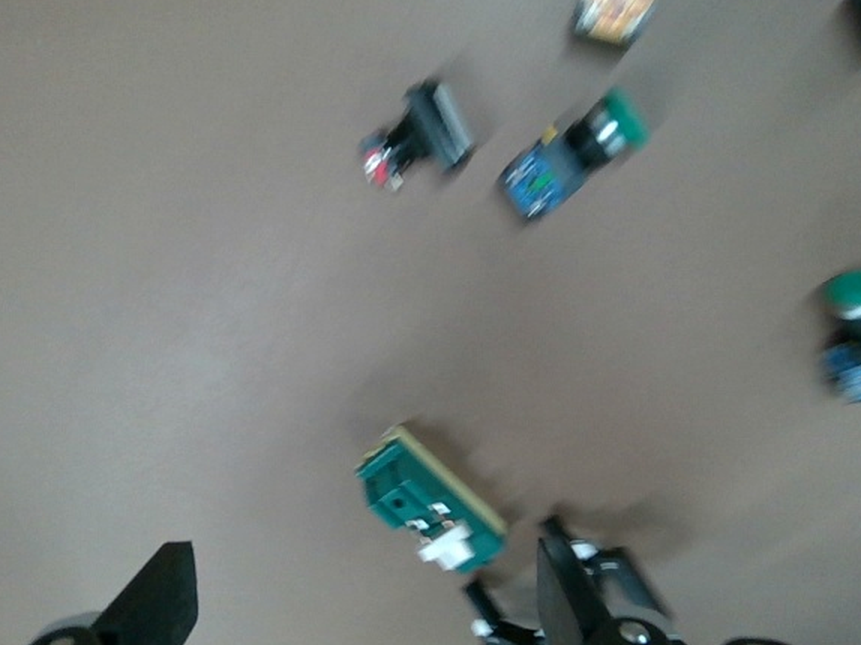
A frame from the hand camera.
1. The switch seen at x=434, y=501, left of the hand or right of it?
Right.
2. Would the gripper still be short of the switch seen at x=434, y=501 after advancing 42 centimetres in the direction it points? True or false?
False.
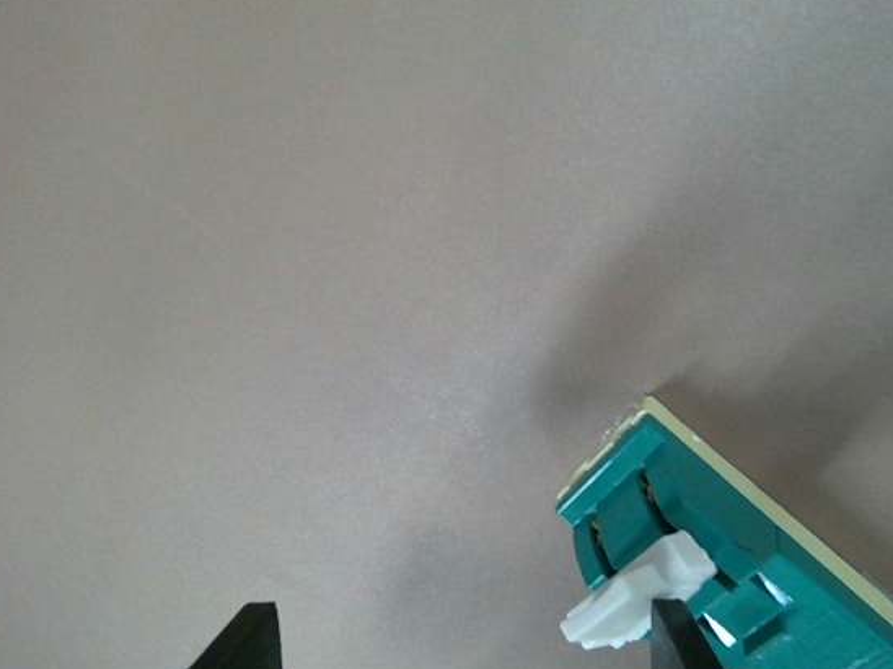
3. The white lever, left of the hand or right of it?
Right.
